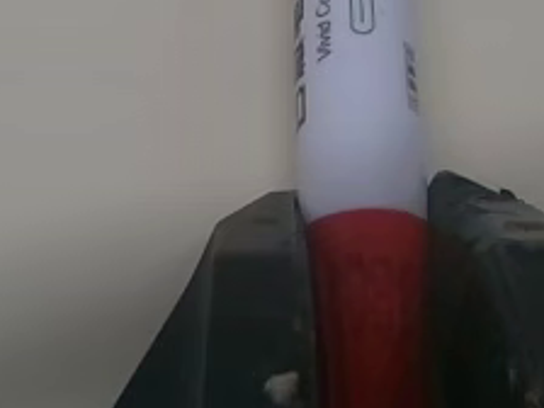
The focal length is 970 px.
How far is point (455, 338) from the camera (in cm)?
8.3
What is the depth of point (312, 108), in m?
0.102
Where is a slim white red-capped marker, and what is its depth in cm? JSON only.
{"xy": [358, 110], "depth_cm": 10.0}
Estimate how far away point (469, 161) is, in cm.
10.5
